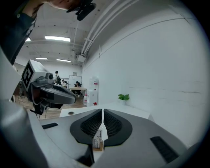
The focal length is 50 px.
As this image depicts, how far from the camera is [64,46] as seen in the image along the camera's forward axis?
1.999 metres

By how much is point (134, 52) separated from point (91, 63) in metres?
1.907

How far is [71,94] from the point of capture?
5.05 inches

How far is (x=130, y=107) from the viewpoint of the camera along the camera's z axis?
2.022ft

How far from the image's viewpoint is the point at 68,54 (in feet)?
9.270

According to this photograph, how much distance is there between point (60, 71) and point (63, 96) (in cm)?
525.5

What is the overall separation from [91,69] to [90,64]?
26.5 centimetres

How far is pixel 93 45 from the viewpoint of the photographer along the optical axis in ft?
7.203

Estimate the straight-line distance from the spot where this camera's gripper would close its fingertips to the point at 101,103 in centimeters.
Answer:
124.4

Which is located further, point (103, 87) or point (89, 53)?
point (89, 53)

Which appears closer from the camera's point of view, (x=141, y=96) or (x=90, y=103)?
(x=141, y=96)

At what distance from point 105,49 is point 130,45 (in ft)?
2.514

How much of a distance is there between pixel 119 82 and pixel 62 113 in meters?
0.866

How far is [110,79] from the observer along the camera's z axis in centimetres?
102.9

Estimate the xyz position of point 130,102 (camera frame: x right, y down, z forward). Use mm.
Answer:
(374, 261, 633)

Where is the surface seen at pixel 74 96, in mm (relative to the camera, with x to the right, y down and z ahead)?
(-87, 36, 130)

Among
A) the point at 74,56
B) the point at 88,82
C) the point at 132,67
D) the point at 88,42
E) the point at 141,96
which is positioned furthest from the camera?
the point at 74,56

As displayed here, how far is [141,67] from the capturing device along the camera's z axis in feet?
1.737

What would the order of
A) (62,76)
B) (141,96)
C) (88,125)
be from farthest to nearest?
1. (62,76)
2. (141,96)
3. (88,125)

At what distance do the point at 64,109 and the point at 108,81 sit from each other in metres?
0.912

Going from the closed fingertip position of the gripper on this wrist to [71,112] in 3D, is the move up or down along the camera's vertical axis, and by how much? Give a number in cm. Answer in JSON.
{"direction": "down", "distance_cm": 21.7}

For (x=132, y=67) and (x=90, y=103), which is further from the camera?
(x=90, y=103)

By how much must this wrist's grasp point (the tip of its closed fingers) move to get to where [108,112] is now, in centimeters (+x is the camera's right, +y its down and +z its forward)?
(1.5, 0.1, -1.9)

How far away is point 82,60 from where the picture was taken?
2837 millimetres

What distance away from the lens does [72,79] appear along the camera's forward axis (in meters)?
3.923

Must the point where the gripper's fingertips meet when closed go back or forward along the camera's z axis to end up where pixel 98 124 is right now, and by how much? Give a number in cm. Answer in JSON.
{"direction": "back", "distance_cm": 2.0}

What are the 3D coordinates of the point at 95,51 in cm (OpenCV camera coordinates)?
(-39.3, -139.1, 184.6)
